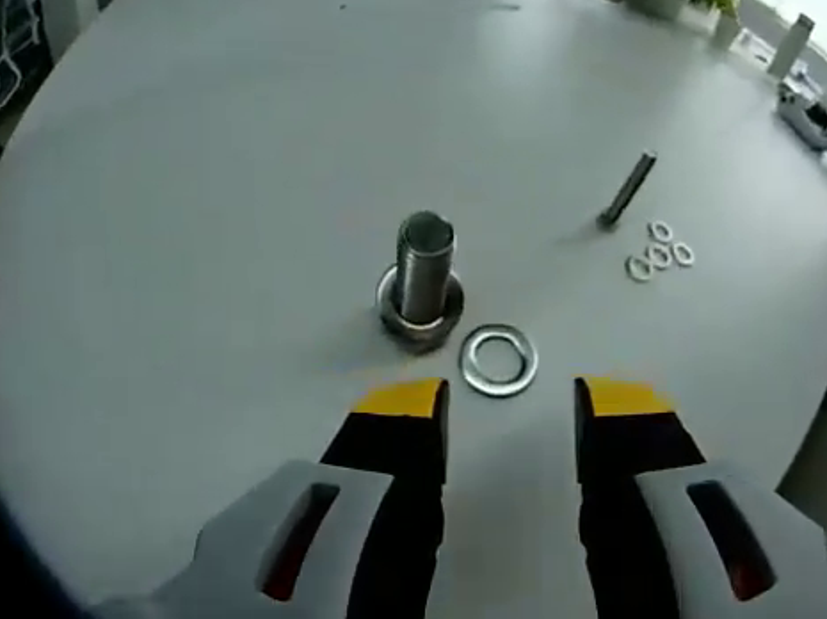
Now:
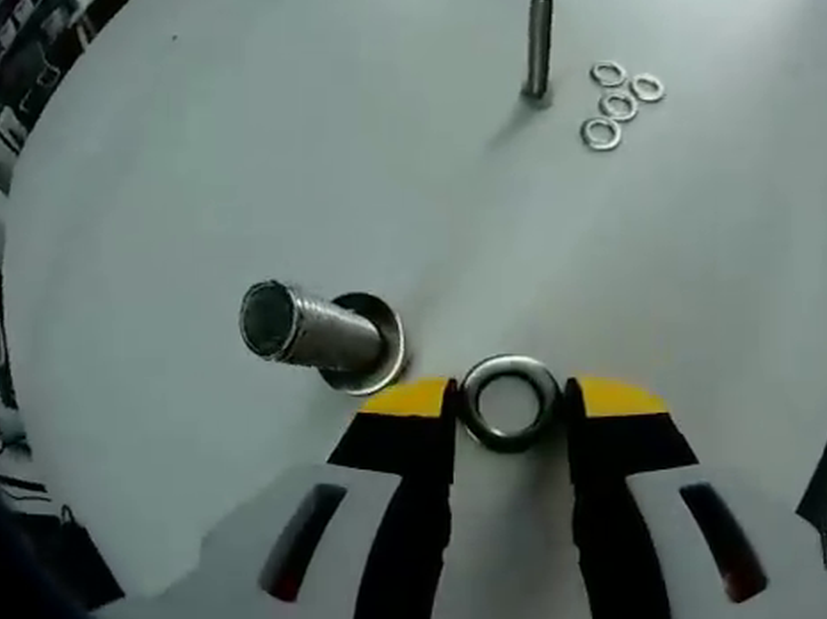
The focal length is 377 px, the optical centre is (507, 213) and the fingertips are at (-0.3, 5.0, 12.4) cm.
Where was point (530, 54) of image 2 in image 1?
[620, 192]
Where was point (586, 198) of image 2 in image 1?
[611, 305]
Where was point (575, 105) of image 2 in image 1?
[629, 242]
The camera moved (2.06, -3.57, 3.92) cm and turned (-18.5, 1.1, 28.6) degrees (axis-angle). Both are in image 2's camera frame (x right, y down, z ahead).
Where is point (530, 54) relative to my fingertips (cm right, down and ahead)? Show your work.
Match in image 1: (620, 192)
Lens distortion: too large to triangulate
Estimated depth ≈ 15.1 cm
Right of the camera ≈ 1.0 cm
Down from the camera ≈ -6.8 cm
Offset = (right, down, depth) - fingertips = (1.0, -6.8, 15.1) - (-0.3, 5.0, 12.4) = (1.3, -11.8, 2.7) cm
Between the fingers? no
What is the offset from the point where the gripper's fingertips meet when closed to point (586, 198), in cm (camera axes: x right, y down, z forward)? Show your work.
Match in image 1: (611, 305)
Lens distortion: small
With the camera's turn undone = (611, 305) rotated by (18.5, -1.1, -28.6) degrees = (604, 128)
Disparity in y = 128 - 198 = -70 px
Pixels from centre = 128 - 213 = -85 px
Depth = (focal length · move down - pixels from centre · move ahead) / disparity = (377 · (-3.57) - (-85) · 3.92) / (-70) = (-1345.89 - (-333.2)) / (-70) = -1012.69 / (-70) = 14.5 cm
Right of the camera = (x - centre x) · depth / focal length = (586 - 507) · 14.5 / 377 = 3.0 cm
Down from the camera = (y - centre y) · depth / focal length = (198 - 213) · 14.5 / 377 = -0.6 cm
Offset = (right, down, depth) - fingertips = (3.0, -0.6, 14.5) - (-0.3, 5.0, 12.4) = (3.3, -5.6, 2.1) cm
Between the fingers? no
